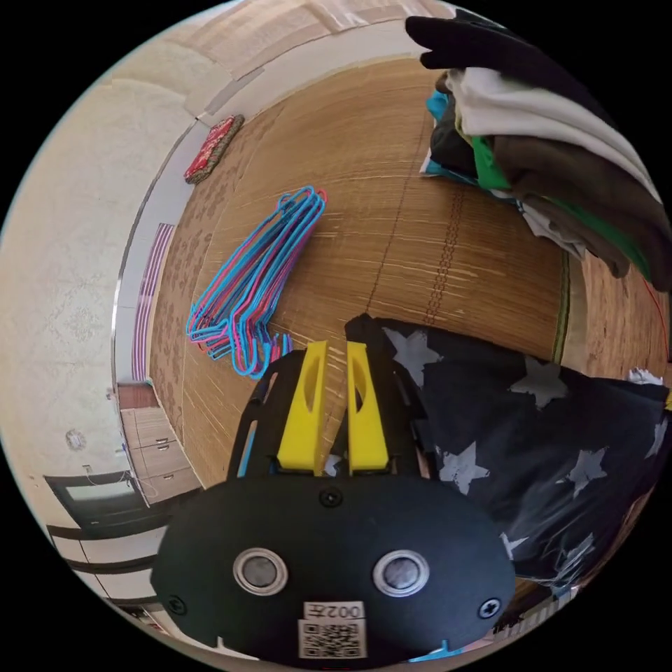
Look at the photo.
Could you estimate how far the surface at (488, 411) is from the camera?
roughly 18.8 centimetres

How far back from the lens is the surface at (173, 444)?
roughly 117.6 centimetres

Along the viewing direction, how far away is the surface at (422, 285)?
roughly 26.2 centimetres

Does the camera see the surface at (367, 176) from a shorter distance than the surface at (428, 290)? Return a boolean.
false

